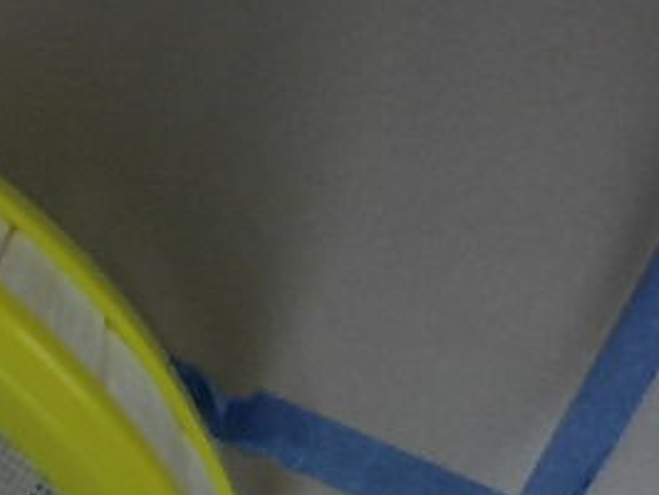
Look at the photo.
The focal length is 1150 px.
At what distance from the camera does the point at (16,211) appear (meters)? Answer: It's about 0.148 meters away.
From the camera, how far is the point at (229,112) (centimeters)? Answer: Looks like 16.1 centimeters.
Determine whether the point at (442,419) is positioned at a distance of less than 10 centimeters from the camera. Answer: no
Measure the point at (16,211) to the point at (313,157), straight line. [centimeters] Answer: Just about 4.3 centimeters.
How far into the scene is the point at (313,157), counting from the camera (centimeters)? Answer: The depth is 16.5 centimeters.
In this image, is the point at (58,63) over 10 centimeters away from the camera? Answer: yes
